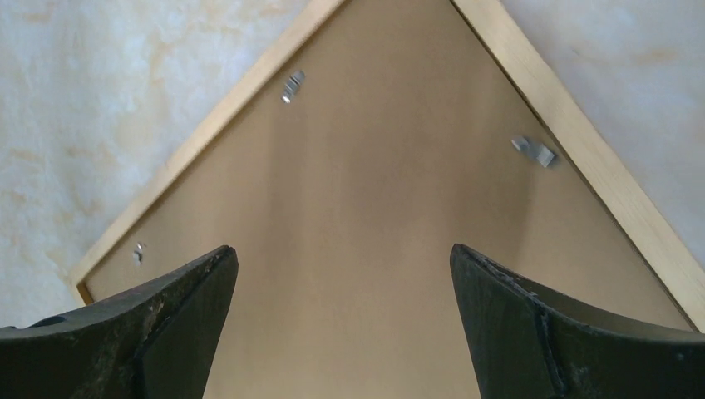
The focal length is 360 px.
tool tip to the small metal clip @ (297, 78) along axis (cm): 13.1
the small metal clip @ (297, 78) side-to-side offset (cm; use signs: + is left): 3.2
